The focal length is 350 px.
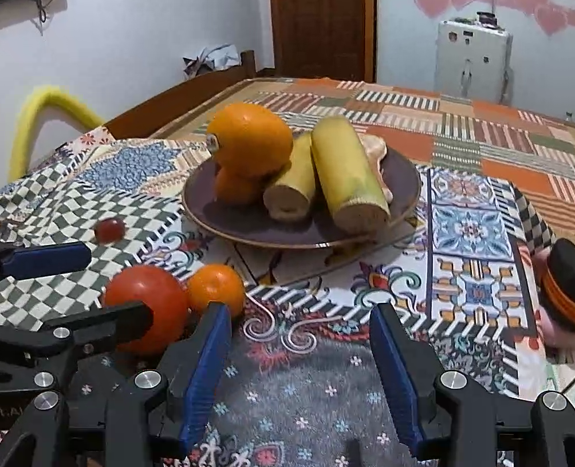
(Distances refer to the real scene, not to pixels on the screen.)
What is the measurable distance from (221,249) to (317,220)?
73 millimetres

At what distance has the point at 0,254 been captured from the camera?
148 mm

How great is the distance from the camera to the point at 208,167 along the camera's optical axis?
1.051 ft

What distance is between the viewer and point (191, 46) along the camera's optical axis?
1889mm

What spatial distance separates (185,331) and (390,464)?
0.414 feet

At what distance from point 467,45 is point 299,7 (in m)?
1.578

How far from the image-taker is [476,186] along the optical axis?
12.01 inches

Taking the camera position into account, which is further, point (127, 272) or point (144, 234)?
point (144, 234)

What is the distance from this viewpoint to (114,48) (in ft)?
4.472

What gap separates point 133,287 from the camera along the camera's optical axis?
0.162 metres

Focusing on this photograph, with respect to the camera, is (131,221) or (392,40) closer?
(131,221)

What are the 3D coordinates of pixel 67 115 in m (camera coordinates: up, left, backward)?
(0.486, 0.925, -1.219)

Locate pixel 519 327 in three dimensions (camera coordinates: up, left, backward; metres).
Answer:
(-0.057, -0.139, -0.176)

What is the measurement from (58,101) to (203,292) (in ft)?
4.621

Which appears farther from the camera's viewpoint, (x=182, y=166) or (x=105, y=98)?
(x=105, y=98)

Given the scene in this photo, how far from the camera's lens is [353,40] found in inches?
94.41

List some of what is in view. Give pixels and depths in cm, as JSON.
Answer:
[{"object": "tomato", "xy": [160, 288], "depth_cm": 16.7}]

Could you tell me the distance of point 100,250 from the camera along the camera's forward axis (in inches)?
10.33
